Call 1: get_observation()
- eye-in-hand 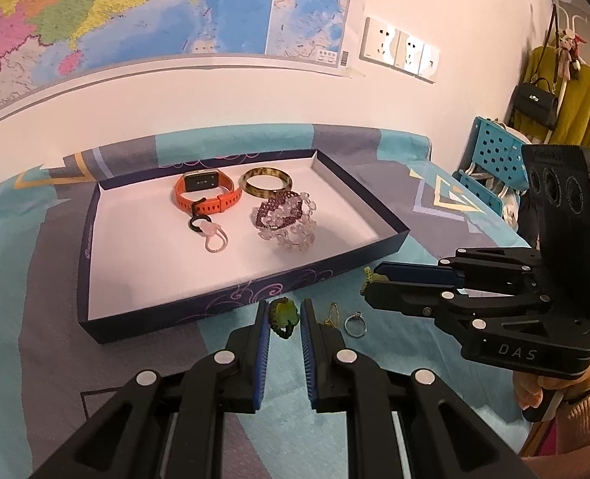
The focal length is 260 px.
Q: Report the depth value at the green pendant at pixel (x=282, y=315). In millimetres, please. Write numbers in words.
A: One hundred twenty millimetres.
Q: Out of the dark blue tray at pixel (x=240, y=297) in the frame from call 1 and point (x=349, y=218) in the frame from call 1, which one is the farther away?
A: Point (x=349, y=218) in the frame from call 1.
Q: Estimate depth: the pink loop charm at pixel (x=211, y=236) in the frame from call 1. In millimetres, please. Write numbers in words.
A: Two hundred thirty millimetres.
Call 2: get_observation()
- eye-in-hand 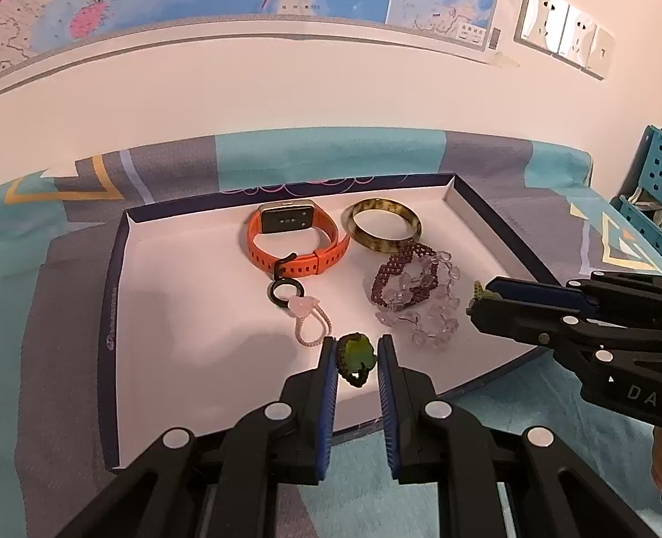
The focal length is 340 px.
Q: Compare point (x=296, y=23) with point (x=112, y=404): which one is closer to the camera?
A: Point (x=112, y=404).
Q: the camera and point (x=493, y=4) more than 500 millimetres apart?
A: No.
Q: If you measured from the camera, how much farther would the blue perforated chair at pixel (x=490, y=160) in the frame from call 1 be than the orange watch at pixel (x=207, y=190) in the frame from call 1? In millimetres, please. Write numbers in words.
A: Three hundred seventy millimetres.
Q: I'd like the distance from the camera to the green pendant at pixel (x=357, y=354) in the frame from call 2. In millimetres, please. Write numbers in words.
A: One hundred twenty-one millimetres.
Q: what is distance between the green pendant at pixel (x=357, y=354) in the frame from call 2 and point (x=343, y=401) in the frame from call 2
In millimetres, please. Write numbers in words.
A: Sixty-one millimetres.
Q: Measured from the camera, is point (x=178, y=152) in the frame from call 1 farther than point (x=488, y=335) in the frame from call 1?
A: Yes.
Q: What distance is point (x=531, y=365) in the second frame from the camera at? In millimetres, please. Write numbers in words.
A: One hundred ninety-one millimetres.
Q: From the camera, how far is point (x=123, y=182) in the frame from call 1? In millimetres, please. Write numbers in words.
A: Two hundred thirty-nine millimetres.
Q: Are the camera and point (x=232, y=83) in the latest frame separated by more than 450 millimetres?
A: No.
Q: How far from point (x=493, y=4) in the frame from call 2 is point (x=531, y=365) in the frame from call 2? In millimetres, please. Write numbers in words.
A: Three hundred seventy-one millimetres.
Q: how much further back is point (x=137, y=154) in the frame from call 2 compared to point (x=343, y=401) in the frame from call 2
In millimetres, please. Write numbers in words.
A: Eighty-six millimetres.
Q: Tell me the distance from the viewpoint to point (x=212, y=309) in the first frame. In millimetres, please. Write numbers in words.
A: One hundred sixty-eight millimetres.
